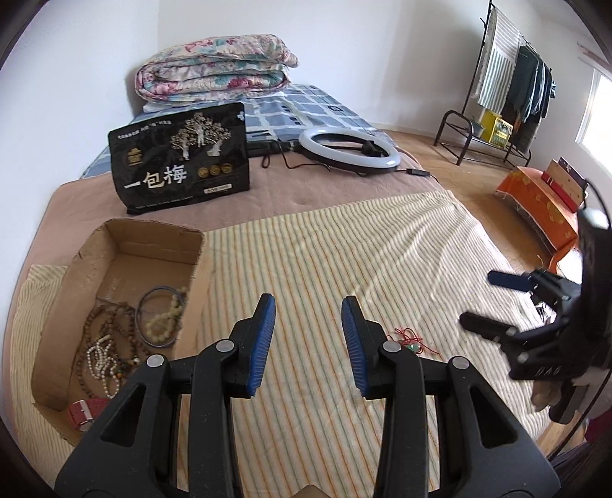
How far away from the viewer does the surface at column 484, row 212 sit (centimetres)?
Depth: 109.3 centimetres.
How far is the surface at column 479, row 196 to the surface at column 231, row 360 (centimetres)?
My estimate is 165.2 centimetres.
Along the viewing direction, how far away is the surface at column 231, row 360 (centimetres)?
7.1 centimetres, roughly.
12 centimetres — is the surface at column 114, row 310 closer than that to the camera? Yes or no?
no
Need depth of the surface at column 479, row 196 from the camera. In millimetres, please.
Somewhere near 1212 millimetres.
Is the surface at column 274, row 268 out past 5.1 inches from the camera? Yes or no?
yes
